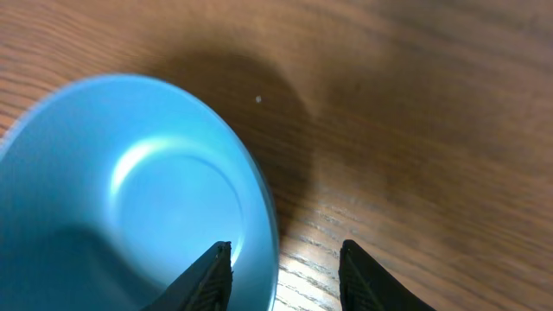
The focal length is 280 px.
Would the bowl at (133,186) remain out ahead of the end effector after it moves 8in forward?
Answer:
no
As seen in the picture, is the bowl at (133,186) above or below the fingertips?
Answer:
above
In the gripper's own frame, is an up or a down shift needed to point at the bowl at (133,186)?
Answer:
down
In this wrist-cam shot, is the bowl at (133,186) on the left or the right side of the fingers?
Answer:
left
